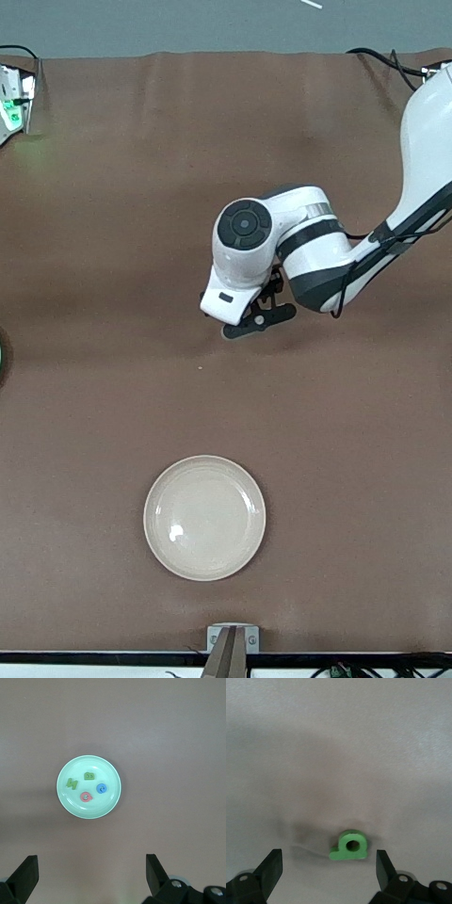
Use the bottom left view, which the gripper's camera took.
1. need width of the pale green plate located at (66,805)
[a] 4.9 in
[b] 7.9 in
b
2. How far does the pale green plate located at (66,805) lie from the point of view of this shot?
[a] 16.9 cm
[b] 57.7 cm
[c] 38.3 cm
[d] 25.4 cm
b
